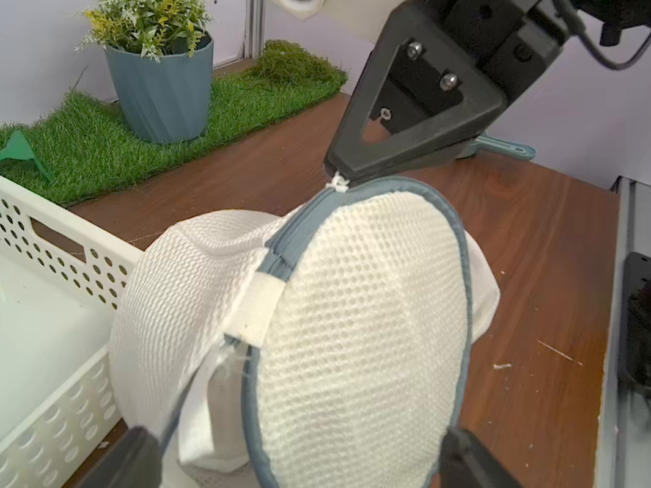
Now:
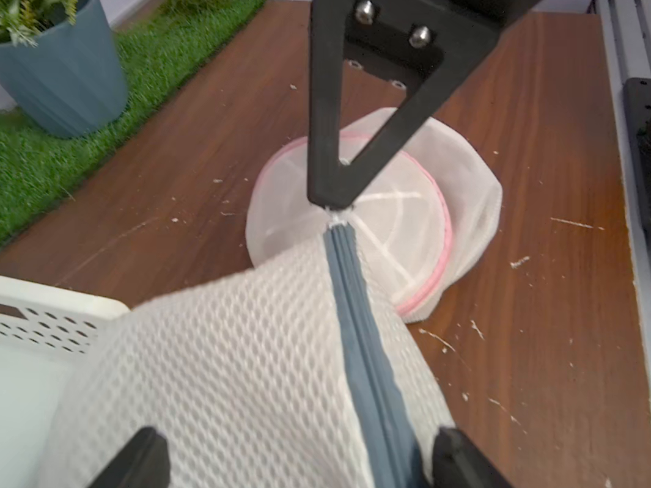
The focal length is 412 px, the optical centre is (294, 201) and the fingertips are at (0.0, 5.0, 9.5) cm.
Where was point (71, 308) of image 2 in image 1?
[129, 258]
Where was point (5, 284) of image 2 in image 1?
[80, 224]
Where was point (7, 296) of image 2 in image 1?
[80, 233]
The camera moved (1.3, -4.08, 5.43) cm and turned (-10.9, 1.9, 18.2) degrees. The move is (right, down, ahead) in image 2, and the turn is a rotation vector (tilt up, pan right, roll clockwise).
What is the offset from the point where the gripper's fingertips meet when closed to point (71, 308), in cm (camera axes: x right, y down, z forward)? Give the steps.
Match in image 1: (129, 258)
Lens distortion: small
With the camera's turn undone = (129, 258) rotated by (10.9, -1.9, -18.2) degrees = (130, 231)
Shift in y = 231 - 308 = -77 px
Pixels from centre = 231 - 201 = 30 px
Depth = (focal length × move down - pixels from centre × move ahead) / shift = (412 × (-4.08) - 30 × 5.43) / (-77) = (-1680.96 - 162.9) / (-77) = -1843.86 / (-77) = 23.9 cm
Right of the camera ≈ -12.9 cm
Down from the camera ≈ 5.7 cm
Offset = (right, down, depth) - fingertips = (-12.9, 5.7, 23.9) - (0.0, 5.0, 9.5) = (-12.9, 0.7, 14.4) cm
If I closed now, would that point be between the fingertips? no
